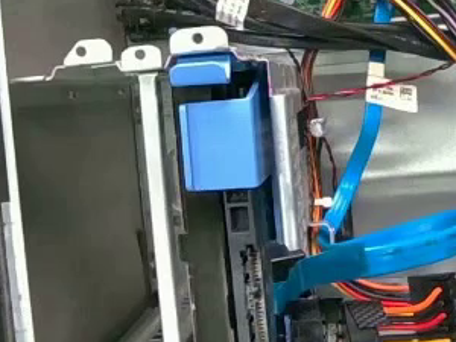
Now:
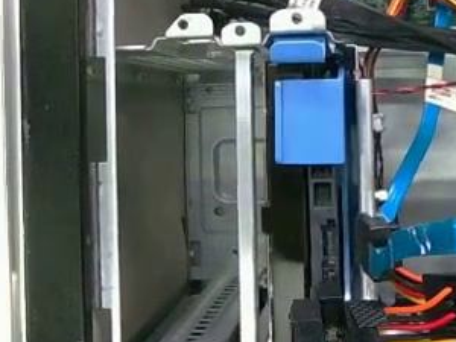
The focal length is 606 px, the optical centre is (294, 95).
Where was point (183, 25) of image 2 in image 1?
[81, 52]
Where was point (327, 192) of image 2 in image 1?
[244, 216]
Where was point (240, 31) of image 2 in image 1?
[141, 54]
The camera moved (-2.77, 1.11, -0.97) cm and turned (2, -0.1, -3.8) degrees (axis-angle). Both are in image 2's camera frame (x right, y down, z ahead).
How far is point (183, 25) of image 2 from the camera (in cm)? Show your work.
In image 1: (81, 52)
Lens distortion: small
Corrected for the turn = (81, 52) rotated by (-2, 0.1, 3.8) degrees = (85, 59)
Parallax in x = 85 - 183 = -98 px
Pixels from centre = 85 - 294 = -209 px
Depth = (focal length · move right - pixels from centre · move ahead) / parallax = (606 · (-2.77) - (-209) · (-0.97)) / (-98) = (-1678.62 - 202.73) / (-98) = -1881.35 / (-98) = 19.2 cm
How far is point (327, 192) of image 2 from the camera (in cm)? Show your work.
In image 1: (244, 216)
Lens distortion: small
Corrected for the turn = (244, 216) rotated by (-2, 0.1, 3.8) degrees = (236, 235)
Parallax in x = 236 - 327 = -91 px
Pixels from centre = 236 - 294 = -58 px
Depth = (focal length · move right - pixels from centre · move ahead) / parallax = (606 · (-2.77) - (-58) · (-0.97)) / (-91) = (-1678.62 - 56.26) / (-91) = -1734.88 / (-91) = 19.1 cm
